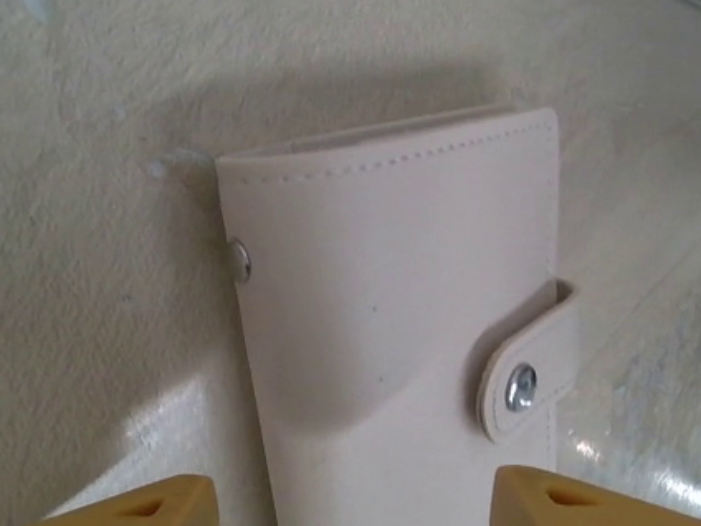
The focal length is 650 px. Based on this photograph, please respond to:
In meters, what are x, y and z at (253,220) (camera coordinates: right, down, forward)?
(-0.015, -0.006, 0.097)

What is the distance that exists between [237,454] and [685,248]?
176 millimetres

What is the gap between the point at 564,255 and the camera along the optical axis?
0.17 meters

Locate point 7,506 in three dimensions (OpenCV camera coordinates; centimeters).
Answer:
(-5.0, 3.6, 9.3)

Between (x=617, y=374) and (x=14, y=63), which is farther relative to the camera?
(x=617, y=374)

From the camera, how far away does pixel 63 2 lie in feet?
0.28

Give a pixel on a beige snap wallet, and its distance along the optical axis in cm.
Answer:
[392,366], 10.9 cm

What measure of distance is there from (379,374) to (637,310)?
0.436 ft

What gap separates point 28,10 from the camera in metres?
0.08

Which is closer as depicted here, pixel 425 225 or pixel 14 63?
pixel 14 63

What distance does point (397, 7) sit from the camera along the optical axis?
124 mm

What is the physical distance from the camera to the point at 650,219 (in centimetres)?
20.2

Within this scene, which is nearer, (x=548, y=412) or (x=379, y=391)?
(x=379, y=391)

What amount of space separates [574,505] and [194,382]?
6.3cm

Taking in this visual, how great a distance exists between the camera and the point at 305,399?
0.10 meters

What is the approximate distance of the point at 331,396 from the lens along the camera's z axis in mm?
104

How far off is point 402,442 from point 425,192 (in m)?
0.04

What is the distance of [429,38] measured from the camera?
0.428 feet
